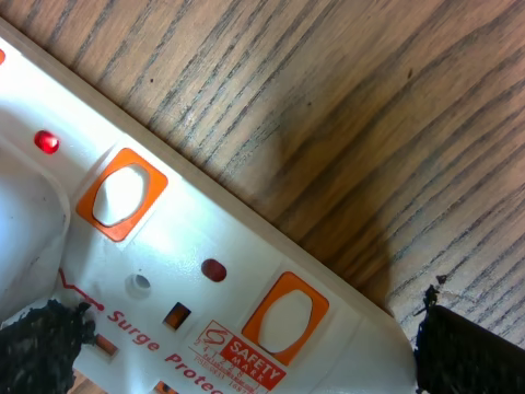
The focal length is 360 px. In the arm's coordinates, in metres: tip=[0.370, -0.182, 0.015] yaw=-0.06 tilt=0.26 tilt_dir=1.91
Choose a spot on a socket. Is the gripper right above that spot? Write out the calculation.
Socket: at (233, 274)
Spot straight below the gripper: (250, 325)
Error right in the image ≈ -0.005 m
Error up in the image ≈ 0.014 m
Image right, in the arm's axes = (cos(yaw), sin(yaw)) = (cos(-0.06), sin(-0.06)) = (0.998, -0.060)
Image up, in the arm's axes = (-sin(yaw), cos(yaw)) = (0.060, 0.998)
Move = error right × image right + error up × image up = -0.005 × (0.998, -0.060) + 0.014 × (0.060, 0.998) = (-0.004, 0.014) m
Target = tip + move = (0.370, -0.182) + (-0.004, 0.014) = (0.366, -0.168) m
Length of the move = √((-0.004)² + 0.014²) = 0.015 m
Lined up (within 0.02 m)? 0.015 < 0.02, so yes
